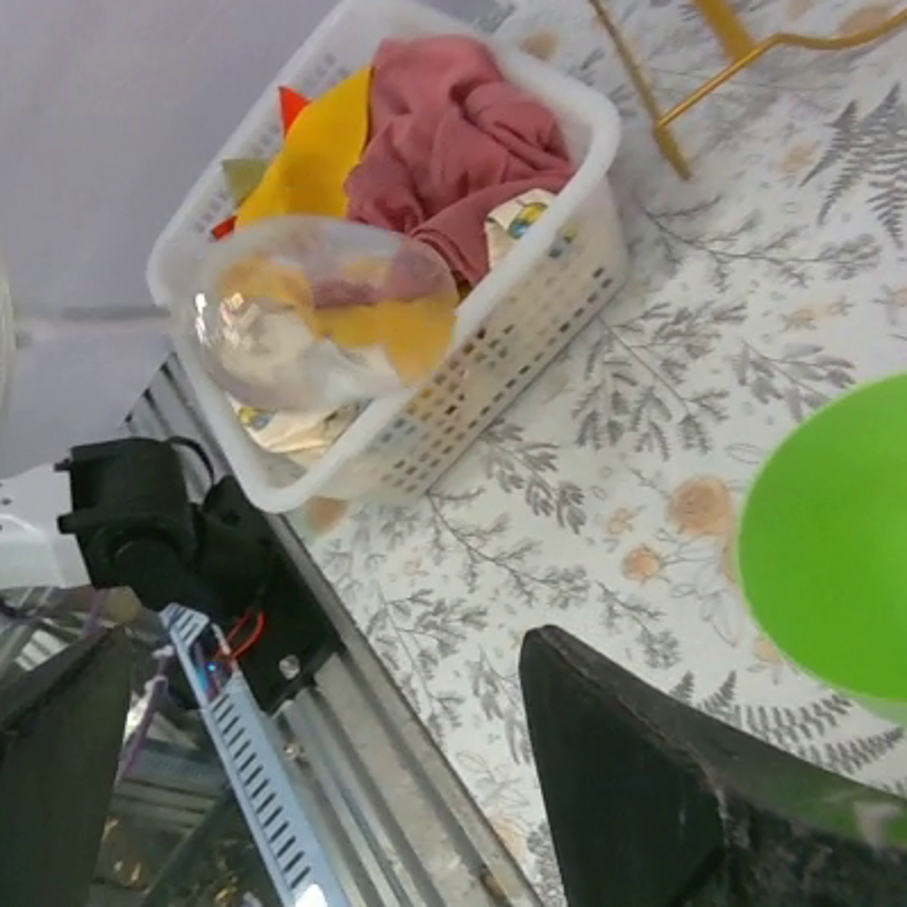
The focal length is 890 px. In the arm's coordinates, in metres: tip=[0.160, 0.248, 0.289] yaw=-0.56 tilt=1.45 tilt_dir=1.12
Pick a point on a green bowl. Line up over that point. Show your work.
Green bowl: at (896, 521)
Where the gripper would land: (842, 864)
Offset right in the image ≈ 0.067 m
Offset up in the image ≈ 0.067 m
Image right, in the arm's axes = (cos(yaw), sin(yaw)) = (cos(-0.56), sin(-0.56)) = (0.847, -0.531)
Image up, in the arm's axes = (-sin(yaw), cos(yaw)) = (0.531, 0.847)
Move = offset right * image right + offset up * image up = 0.067 * (0.847, -0.531) + 0.067 * (0.531, 0.847) = (0.092, 0.021) m
Goal = tip + move = (0.160, 0.248) + (0.092, 0.021) = (0.252, 0.269) m
Distance to move = sqrt(0.092^2 + 0.021^2) = 0.094 m
Lined up before moving (within 0.02 m)? 0.094 >= 0.02, so no
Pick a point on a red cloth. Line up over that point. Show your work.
Red cloth: at (462, 142)
Where the gripper would land: (842, 864)
Offset right in the image ≈ -0.054 m
Offset up in the image ≈ 0.345 m
Image right, in the arm's axes = (cos(yaw), sin(yaw)) = (cos(-0.56), sin(-0.56)) = (0.847, -0.531)
Image up, in the arm's axes = (-sin(yaw), cos(yaw)) = (0.531, 0.847)
Move = offset right * image right + offset up * image up = -0.054 * (0.847, -0.531) + 0.345 * (0.531, 0.847) = (0.137, 0.321) m
Goal = tip + move = (0.160, 0.248) + (0.137, 0.321) = (0.297, 0.569) m
Distance to move = sqrt(0.137^2 + 0.321^2) = 0.349 m
Lined up before moving (within 0.02 m)? 0.349 >= 0.02, so no
